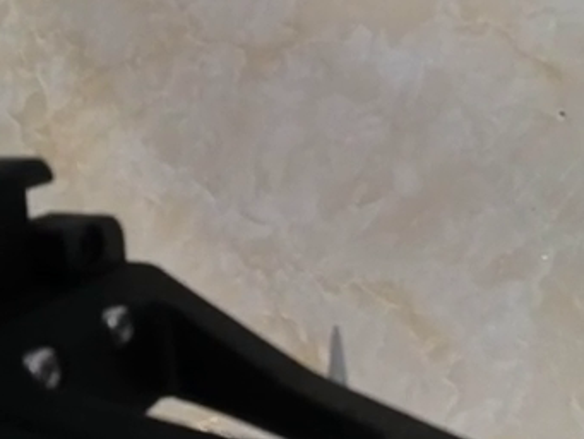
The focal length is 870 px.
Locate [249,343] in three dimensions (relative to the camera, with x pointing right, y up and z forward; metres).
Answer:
(-0.007, -0.020, 0.143)

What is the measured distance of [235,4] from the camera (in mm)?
493

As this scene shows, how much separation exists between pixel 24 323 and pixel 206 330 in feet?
0.101

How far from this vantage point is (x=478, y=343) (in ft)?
1.229

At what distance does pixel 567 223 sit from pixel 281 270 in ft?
0.459

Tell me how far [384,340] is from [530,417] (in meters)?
0.076

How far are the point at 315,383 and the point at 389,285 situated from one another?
10.62 inches

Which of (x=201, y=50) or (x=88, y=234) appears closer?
(x=88, y=234)

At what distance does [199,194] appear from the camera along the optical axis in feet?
1.523

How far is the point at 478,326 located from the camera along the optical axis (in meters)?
0.377

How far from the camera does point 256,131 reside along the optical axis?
1.509 ft

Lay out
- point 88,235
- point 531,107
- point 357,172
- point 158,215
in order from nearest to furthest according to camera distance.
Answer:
point 88,235 < point 531,107 < point 357,172 < point 158,215

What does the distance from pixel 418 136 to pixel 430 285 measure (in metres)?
0.074

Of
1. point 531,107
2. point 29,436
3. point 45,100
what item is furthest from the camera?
point 45,100

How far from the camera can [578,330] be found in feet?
1.172

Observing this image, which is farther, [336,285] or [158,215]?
[158,215]

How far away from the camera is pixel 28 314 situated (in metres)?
0.130

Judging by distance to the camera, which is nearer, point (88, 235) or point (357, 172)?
point (88, 235)

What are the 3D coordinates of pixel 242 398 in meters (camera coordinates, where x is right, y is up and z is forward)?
(-0.008, -0.029, 0.141)

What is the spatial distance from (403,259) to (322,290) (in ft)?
0.138

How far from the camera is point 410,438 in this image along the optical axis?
0.396 feet

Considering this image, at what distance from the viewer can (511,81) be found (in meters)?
0.404

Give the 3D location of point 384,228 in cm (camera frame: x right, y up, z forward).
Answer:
(4.4, -0.4, 41.1)
